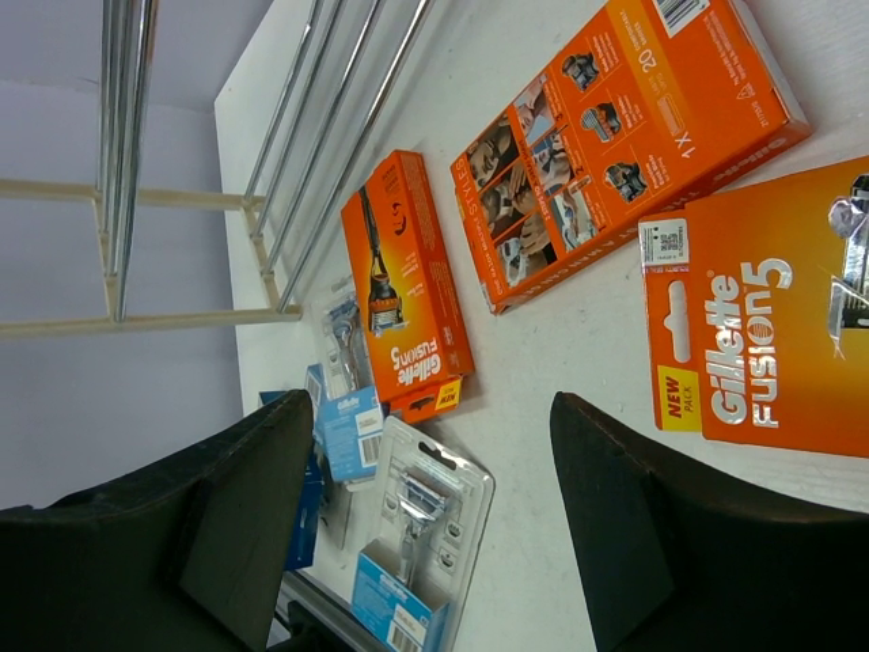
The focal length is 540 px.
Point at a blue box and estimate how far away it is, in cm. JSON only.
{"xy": [409, 621], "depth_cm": 41.4}
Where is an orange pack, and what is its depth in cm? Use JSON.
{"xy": [666, 101], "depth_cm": 22.5}
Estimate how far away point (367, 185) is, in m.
0.43
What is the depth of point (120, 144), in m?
0.38
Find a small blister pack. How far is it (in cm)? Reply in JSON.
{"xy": [417, 560], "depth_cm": 42.0}
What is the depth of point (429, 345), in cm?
37.8
